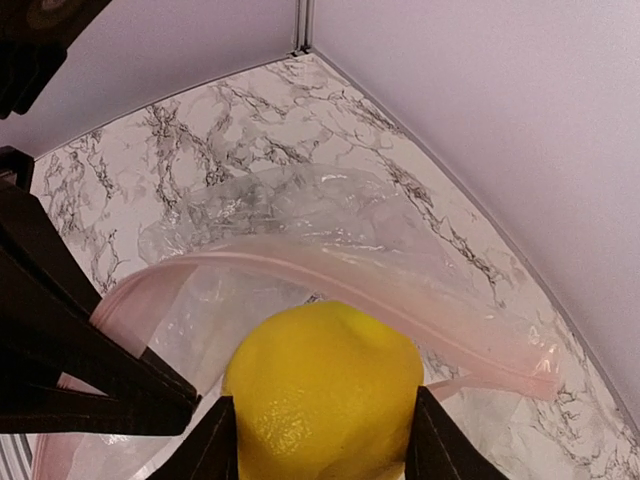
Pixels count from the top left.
Q1. To drag the zip-top bag at <290, 210> across to the yellow round fruit at <320, 390>, does it go up or down in the image? Format: JSON
A1. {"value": "down"}

Q2. Which horizontal direction, as seen in the wrist camera image, should the zip-top bag at <290, 210> be moved so it's aligned with the gripper? Format: JSON
A2. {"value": "right"}

Q3. In terms of distance from the camera, is the zip-top bag at <290, 210> closer or farther than the yellow round fruit at <320, 390>? Format: JSON
A3. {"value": "farther"}

